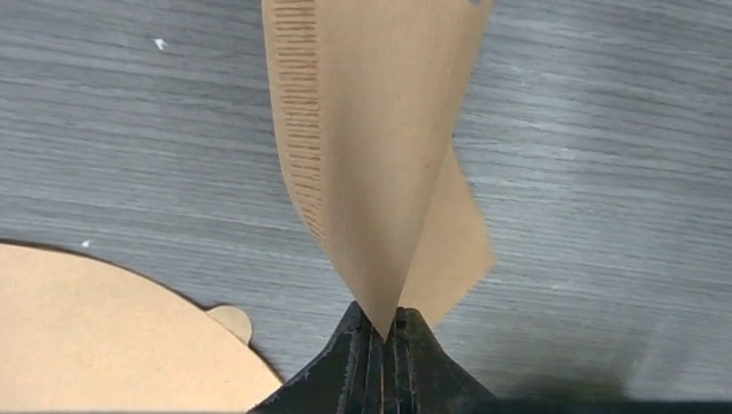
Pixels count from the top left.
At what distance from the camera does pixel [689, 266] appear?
21.2cm
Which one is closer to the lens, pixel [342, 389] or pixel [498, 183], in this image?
pixel [342, 389]
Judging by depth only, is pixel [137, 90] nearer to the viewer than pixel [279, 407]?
no
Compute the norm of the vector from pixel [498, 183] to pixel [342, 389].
12.5cm
